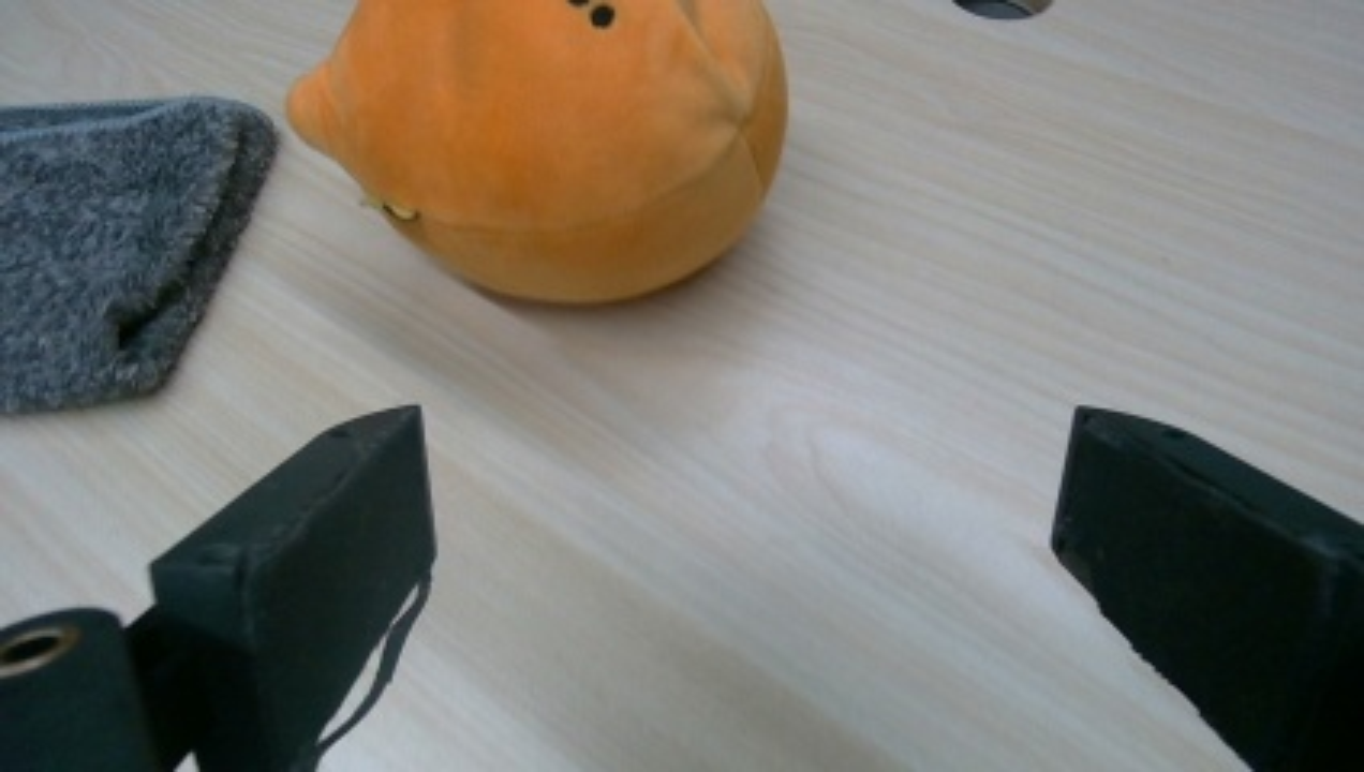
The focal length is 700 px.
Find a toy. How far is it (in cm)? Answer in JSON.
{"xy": [554, 136], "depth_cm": 17.6}
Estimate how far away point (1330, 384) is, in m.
0.218
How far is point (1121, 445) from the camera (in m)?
0.081
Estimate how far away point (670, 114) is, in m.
0.176
